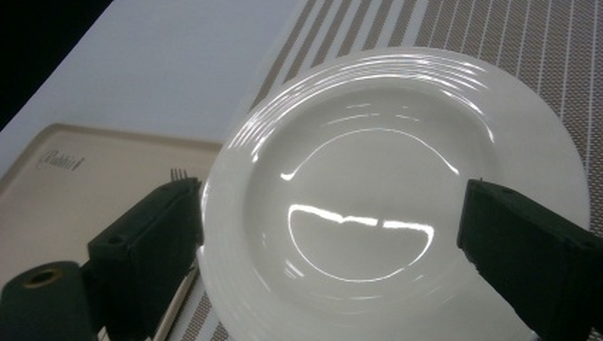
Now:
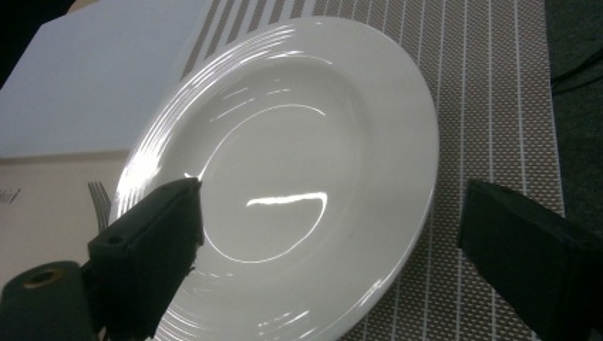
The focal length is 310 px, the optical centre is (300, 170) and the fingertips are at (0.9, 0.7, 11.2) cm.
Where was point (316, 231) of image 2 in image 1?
[418, 264]
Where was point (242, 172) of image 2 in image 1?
[336, 185]
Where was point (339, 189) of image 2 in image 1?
[449, 226]
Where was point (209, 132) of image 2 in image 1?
[304, 139]
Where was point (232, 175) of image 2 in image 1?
[325, 186]
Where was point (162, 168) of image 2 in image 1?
[256, 165]
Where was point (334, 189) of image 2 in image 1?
[444, 225]
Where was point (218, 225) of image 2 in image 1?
[306, 229]
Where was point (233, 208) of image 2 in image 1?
[325, 218]
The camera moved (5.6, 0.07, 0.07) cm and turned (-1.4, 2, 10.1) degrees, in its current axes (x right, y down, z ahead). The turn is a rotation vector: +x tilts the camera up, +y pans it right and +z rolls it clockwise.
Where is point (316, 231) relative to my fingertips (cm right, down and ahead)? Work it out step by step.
Same point in image 1: (418, 264)
Lens distortion: small
With the camera's turn undone = (418, 264) rotated by (1.4, -2, -10.1) degrees = (419, 234)
Parallax in x = 419 - 316 = 103 px
Pixels from centre = 419 - 300 = 119 px
Depth = (focal length * move right - pixels from centre * move ahead) / parallax = (310 * 5.6 - 119 * 0.07) / 103 = (1736 - 8.33) / 103 = 1727.67 / 103 = 16.8 cm
Right of the camera = (x - centre x) * depth / focal length = (316 - 300) * 16.8 / 310 = 0.9 cm
Down from the camera = (y - centre y) * depth / focal length = (231 - 170) * 16.8 / 310 = 3.3 cm
Offset = (right, down, depth) - fingertips = (0.9, 3.3, 16.8) - (0.9, 0.7, 11.2) = (0.0, 2.6, 5.6) cm
Is that point where the fingertips would close? no
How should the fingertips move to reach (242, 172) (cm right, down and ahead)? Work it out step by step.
Same point in image 1: (336, 185)
Lens distortion: small
With the camera's turn undone = (336, 185) rotated by (1.4, -2, -10.1) degrees = (327, 172)
Parallax in x = 327 - 242 = 85 px
Pixels from centre = 327 - 300 = 27 px
Depth = (focal length * move right - pixels from centre * move ahead) / parallax = (310 * 5.6 - 27 * 0.07) / 85 = (1736 - 1.89) / 85 = 1734.11 / 85 = 20.4 cm
Right of the camera = (x - centre x) * depth / focal length = (242 - 300) * 20.4 / 310 = -3.8 cm
Down from the camera = (y - centre y) * depth / focal length = (172 - 170) * 20.4 / 310 = 0.1 cm
Offset = (right, down, depth) - fingertips = (-3.8, 0.1, 20.4) - (0.9, 0.7, 11.2) = (-4.7, -0.6, 9.2) cm
Is that point where the fingertips would close? no
